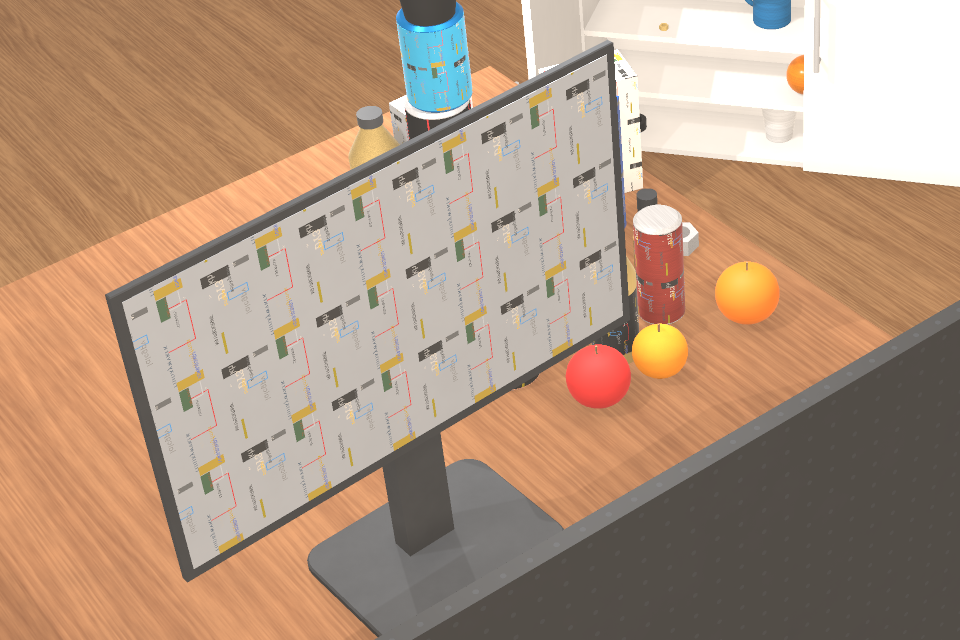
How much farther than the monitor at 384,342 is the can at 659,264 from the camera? 0.38 m
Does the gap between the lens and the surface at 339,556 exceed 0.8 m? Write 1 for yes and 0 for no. 1
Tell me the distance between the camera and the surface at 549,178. 1.78 m
